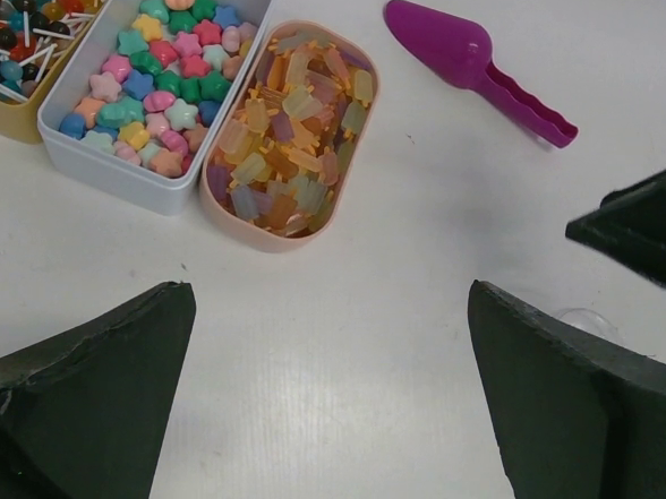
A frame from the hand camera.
The distance from the fingertips to the magenta scoop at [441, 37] is 0.397 m.
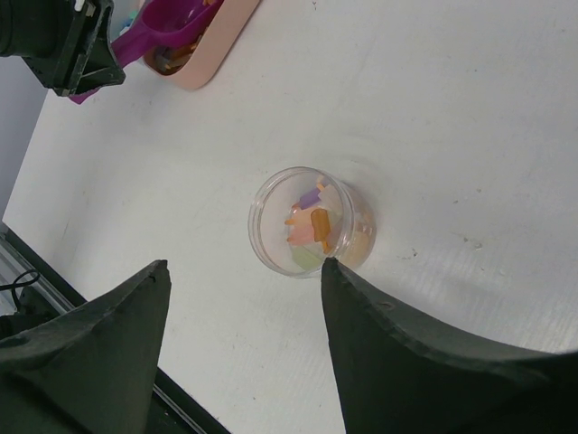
The distance from the fingertips to the magenta scoop is 0.381 m.
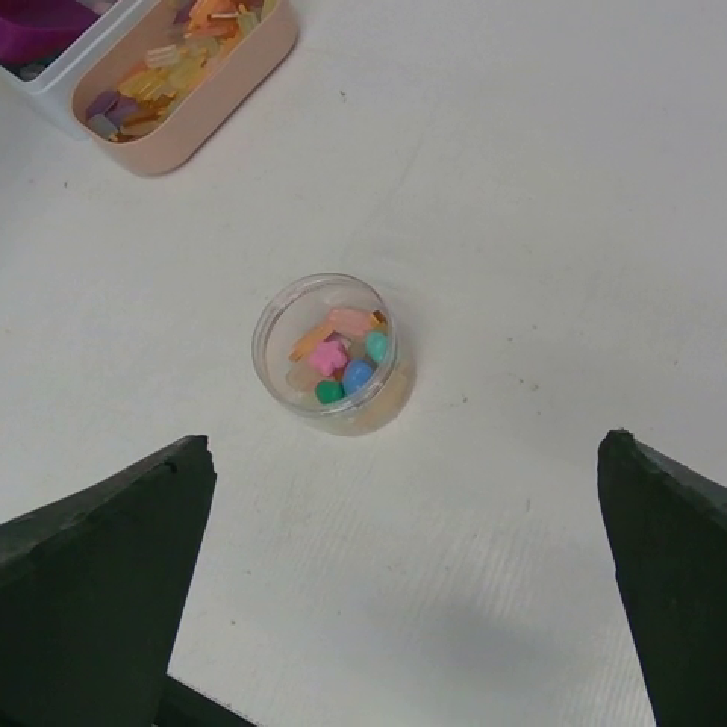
The distance from the fingertips to the orange container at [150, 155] is 0.423 m.
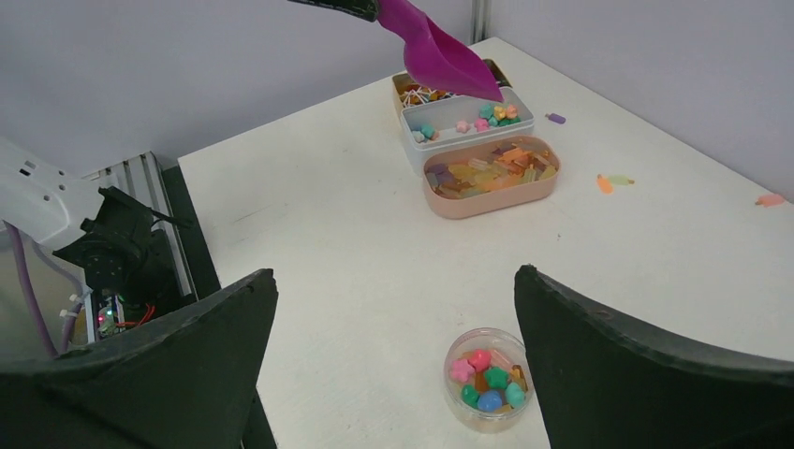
The distance from the fingertips to the magenta scoop is 0.256 m.
